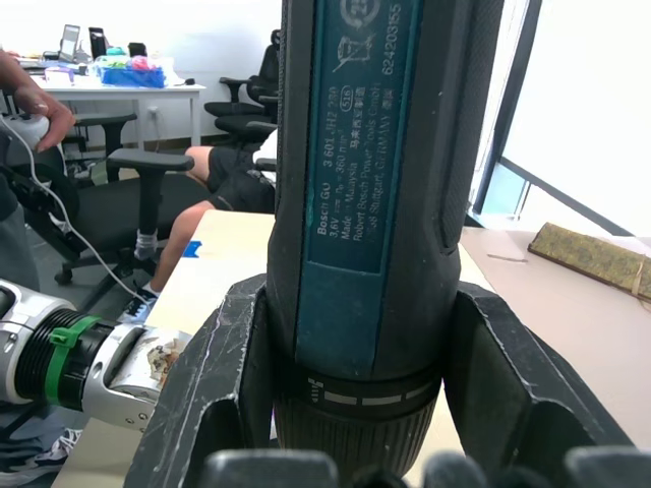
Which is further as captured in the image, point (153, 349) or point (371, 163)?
point (153, 349)

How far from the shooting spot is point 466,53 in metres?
0.059

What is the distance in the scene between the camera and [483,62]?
61mm

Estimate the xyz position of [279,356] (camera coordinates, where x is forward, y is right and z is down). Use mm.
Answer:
(77, -10, 22)

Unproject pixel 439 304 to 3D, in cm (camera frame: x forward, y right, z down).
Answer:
(7.2, 2.0, 1.1)

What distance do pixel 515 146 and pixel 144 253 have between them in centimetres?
131.8

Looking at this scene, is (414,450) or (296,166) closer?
(296,166)

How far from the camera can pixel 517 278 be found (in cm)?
53.4

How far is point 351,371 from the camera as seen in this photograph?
0.236 ft

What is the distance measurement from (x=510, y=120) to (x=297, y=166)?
157.8 centimetres

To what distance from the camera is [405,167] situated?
0.060 meters

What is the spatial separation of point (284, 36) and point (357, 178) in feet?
0.081

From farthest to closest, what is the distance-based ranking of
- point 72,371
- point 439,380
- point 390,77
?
point 72,371, point 439,380, point 390,77

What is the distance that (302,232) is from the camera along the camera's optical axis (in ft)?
0.218

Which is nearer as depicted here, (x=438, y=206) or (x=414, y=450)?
(x=438, y=206)

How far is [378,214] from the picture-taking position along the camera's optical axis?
6.2 centimetres

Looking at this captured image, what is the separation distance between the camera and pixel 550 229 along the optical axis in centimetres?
59.4

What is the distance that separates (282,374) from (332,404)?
0.011 m

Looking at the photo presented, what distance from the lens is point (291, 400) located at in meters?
0.080

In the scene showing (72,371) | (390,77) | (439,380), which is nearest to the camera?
(390,77)

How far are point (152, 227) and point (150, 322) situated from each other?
1001mm

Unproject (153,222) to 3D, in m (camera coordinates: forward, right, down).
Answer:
(1.284, -0.564, -0.063)

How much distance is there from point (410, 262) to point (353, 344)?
18 mm
